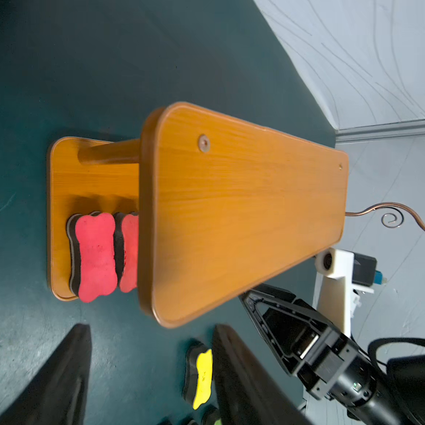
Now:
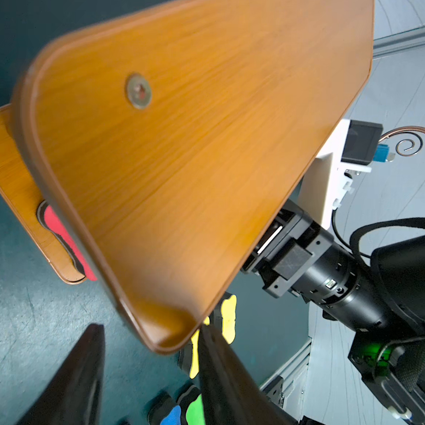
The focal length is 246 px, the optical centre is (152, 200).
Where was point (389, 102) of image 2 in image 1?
[376, 179]
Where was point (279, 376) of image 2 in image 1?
out of view
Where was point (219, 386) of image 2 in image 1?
on the gripper
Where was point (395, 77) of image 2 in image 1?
[380, 159]
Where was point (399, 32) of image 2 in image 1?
[382, 124]
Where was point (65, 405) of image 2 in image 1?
on the gripper
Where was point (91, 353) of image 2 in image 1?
on the gripper
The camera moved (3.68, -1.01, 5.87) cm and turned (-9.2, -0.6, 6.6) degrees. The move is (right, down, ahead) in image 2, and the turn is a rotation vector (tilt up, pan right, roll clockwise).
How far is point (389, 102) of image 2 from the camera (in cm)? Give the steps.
In image 1: (376, 179)
Lens distortion: small, but non-square pixels can throw off triangulation
Estimated depth ≈ 58.1 cm
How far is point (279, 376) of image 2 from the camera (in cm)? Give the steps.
In image 1: out of view, so can't triangulate
Estimated depth ≈ 55.0 cm
